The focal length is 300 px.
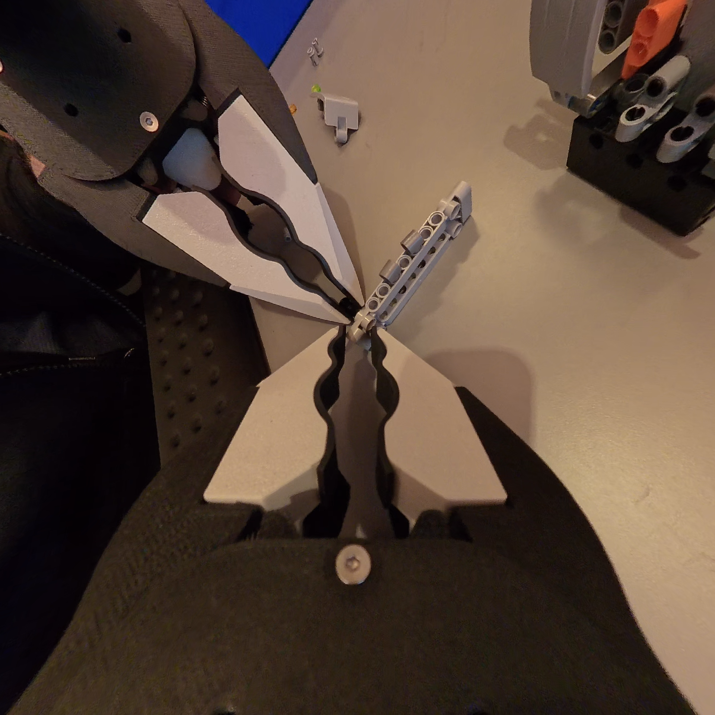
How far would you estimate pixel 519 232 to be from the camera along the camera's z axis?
5.57 inches

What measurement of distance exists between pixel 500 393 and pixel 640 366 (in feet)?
0.158

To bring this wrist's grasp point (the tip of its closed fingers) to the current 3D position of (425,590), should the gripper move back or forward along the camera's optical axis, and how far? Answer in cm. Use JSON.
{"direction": "back", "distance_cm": 10.6}

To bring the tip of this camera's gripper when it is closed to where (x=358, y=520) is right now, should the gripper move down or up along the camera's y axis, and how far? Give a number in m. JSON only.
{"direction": "down", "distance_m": 0.095}

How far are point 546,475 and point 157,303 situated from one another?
28.2cm

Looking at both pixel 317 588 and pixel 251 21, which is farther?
pixel 251 21

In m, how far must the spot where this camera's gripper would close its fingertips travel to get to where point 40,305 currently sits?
0.259

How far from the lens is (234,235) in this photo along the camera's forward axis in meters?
0.132

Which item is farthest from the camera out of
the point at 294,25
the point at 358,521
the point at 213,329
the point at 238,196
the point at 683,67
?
the point at 294,25

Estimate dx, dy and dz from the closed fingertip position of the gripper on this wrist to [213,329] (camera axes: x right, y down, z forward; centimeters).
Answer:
(-9.9, -0.5, 5.2)

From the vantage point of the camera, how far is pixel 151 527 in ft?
0.190

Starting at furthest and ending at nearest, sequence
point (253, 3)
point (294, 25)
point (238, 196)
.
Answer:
point (294, 25) > point (253, 3) > point (238, 196)

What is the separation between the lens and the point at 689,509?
9.7cm

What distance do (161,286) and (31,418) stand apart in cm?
12.2

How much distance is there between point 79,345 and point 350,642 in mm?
295

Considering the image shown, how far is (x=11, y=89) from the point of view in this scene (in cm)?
9.8

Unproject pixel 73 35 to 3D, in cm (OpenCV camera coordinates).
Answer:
(-9.2, -10.4, 9.7)

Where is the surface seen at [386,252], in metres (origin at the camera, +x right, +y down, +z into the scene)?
(0.017, -0.061, 0.176)

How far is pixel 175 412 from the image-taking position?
8.03 inches

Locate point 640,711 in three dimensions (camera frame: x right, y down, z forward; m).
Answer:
(0.034, 0.043, 0.036)

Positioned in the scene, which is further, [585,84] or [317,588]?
[585,84]

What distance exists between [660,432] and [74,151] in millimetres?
229

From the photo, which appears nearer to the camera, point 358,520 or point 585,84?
point 585,84

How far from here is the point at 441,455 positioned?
7.3cm

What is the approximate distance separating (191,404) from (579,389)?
213mm

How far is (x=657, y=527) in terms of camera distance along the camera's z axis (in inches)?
3.92

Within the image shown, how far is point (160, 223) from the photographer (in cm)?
12.4
